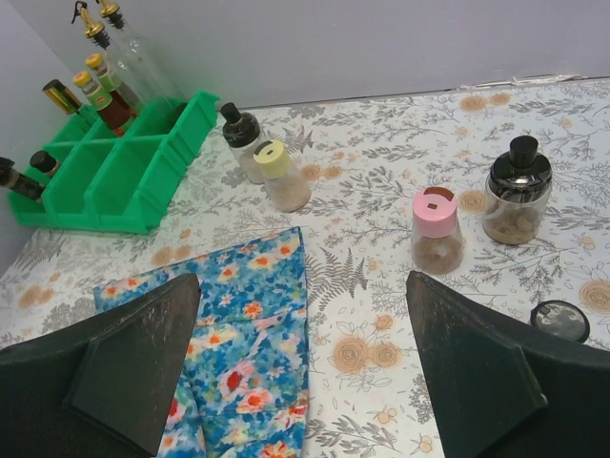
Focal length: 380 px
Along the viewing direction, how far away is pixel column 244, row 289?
About 53.3 cm.
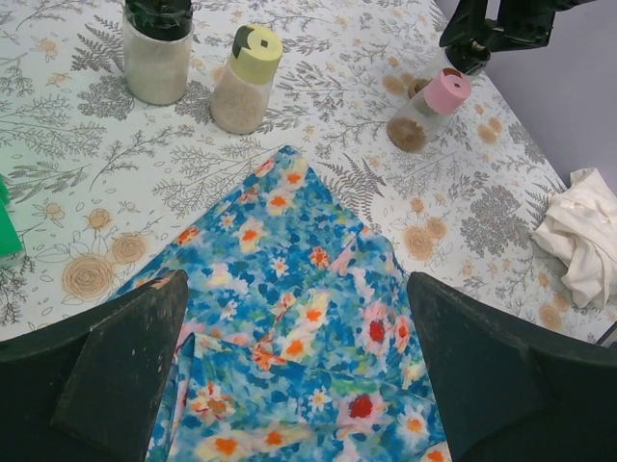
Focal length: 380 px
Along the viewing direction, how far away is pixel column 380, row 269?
About 41.1 cm.
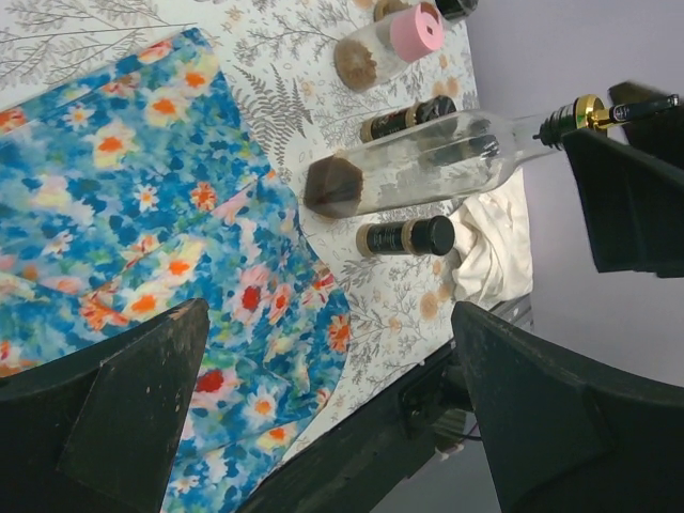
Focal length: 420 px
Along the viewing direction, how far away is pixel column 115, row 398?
About 8.9 cm.
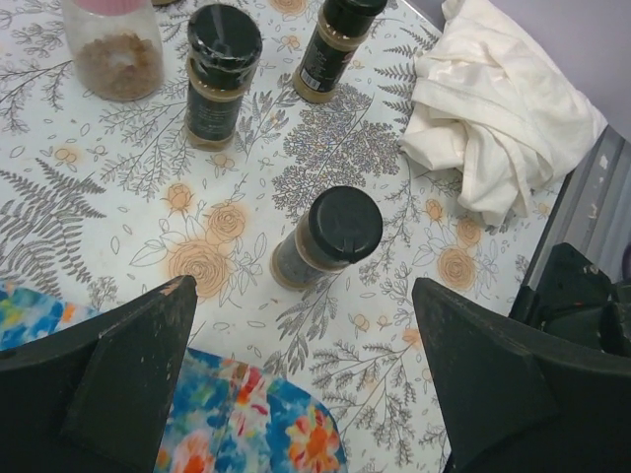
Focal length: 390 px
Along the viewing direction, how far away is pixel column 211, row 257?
About 27.9 cm.
